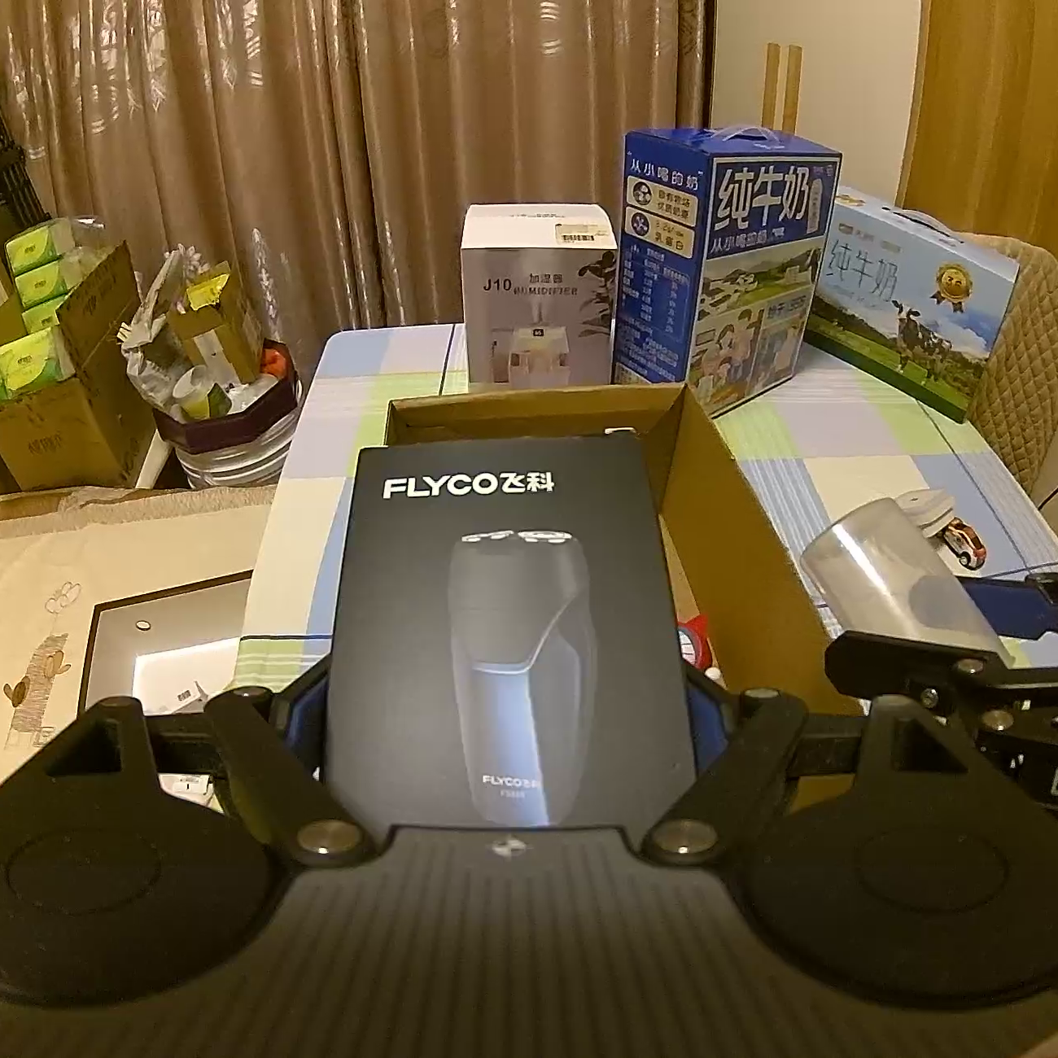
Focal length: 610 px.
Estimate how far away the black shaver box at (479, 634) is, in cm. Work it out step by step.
Actual span ≈ 7.4 cm
Edge pixels: (335, 632), (676, 638)
Span in the image = √((676 − 335)² + (638 − 632)²) = 341 px
Depth = focal length × actual span ÷ span in the image = 610 × 7.4 ÷ 341 = 13.2 cm
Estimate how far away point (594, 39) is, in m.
1.08
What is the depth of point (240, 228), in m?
1.38
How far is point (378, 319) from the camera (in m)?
1.60
